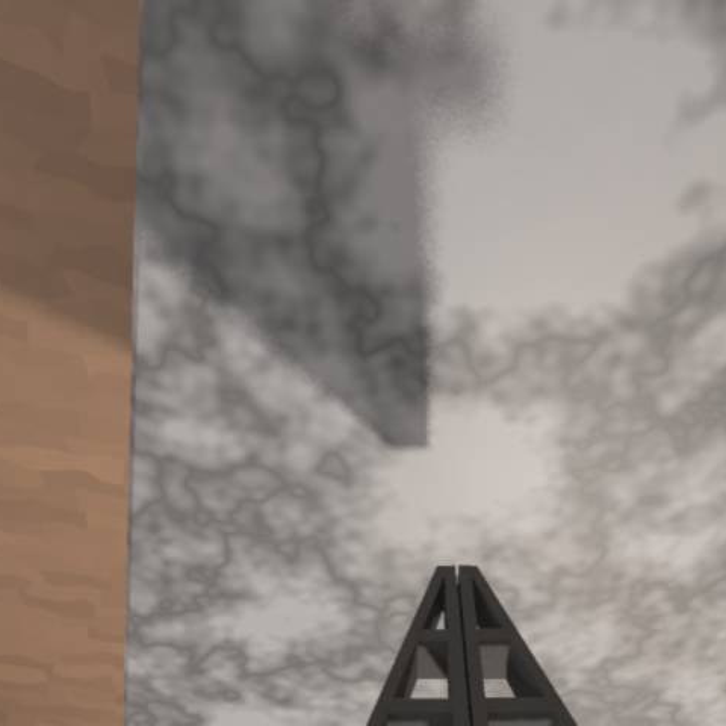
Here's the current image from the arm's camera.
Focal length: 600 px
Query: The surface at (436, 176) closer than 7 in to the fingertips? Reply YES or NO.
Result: YES
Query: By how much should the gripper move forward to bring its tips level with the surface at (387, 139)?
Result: 1.0 in more.
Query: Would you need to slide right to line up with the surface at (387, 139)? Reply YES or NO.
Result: NO
